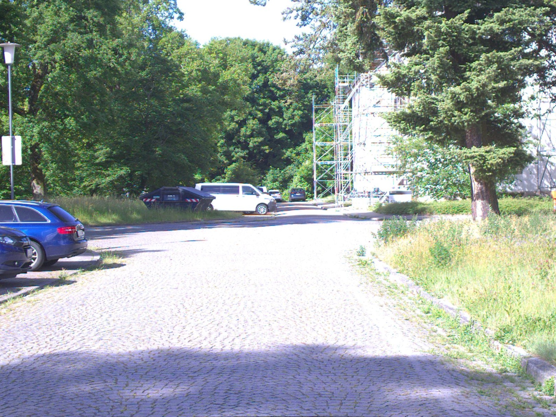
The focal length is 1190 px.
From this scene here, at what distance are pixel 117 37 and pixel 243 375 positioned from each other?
2627 inches

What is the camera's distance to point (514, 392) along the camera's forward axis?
30.3 feet

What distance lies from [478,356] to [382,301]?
4.92 metres

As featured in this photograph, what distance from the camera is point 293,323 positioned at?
13.5 meters

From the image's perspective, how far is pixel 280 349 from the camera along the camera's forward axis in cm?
1125

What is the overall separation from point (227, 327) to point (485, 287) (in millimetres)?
4179

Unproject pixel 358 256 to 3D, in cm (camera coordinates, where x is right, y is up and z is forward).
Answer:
(182, -108, 2680)

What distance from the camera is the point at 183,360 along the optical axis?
1062 cm

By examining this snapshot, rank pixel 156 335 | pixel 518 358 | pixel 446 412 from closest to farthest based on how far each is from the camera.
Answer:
1. pixel 446 412
2. pixel 518 358
3. pixel 156 335

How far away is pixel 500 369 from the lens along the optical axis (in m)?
10.5

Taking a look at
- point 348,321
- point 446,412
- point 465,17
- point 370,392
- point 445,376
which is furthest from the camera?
point 465,17

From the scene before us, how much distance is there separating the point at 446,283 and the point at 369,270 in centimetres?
544

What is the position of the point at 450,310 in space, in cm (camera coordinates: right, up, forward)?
(216, -127, 1487)

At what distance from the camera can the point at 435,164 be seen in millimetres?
70507

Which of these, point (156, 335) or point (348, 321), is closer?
point (156, 335)

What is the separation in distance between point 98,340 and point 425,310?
5254 mm

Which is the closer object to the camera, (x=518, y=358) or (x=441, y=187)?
(x=518, y=358)

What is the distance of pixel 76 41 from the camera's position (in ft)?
239

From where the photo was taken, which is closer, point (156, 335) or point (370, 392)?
point (370, 392)

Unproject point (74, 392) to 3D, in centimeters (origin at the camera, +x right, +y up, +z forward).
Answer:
(-152, -136, 889)

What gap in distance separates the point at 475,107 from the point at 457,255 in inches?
511

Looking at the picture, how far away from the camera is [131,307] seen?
605 inches

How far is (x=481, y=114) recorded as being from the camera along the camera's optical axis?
3061 centimetres
